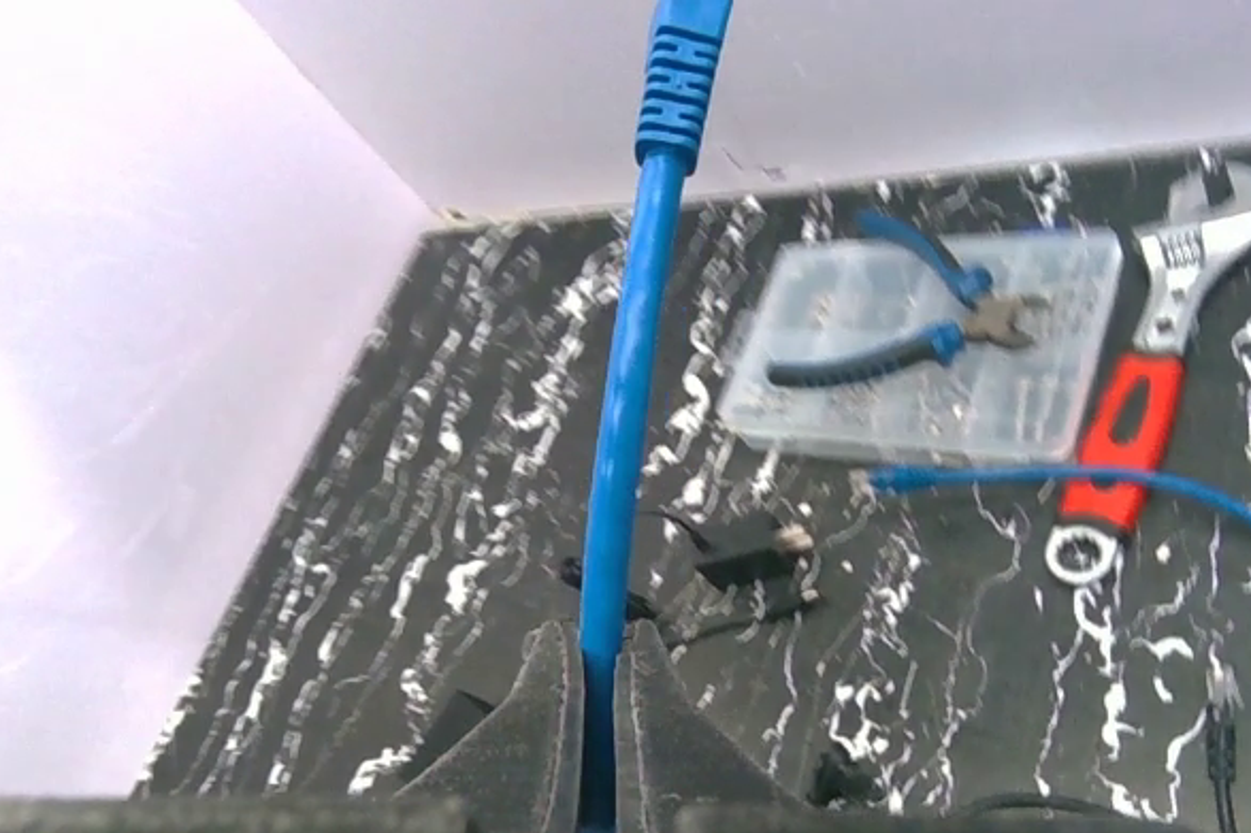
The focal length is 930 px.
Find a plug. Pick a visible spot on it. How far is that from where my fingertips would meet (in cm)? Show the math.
Where the fingertips would meet: pixel (603, 639), depth: about 14.9 cm
Plug: pixel (755, 552), depth: about 52.4 cm
Ahead = object depth - fingertip depth = 52.4 - 14.9 = 37.5 cm
Right of the fingertips: about 8.1 cm
Down from the fingertips: about -0.1 cm
Total distance = sqrt(ahead^2 + right^2 + down^2) = sqrt(37.5^2 + 8.1^2 + (-0.1)^2) = 38.4 cm
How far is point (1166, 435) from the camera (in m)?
0.461
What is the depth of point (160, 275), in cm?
75.4
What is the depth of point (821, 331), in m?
0.559
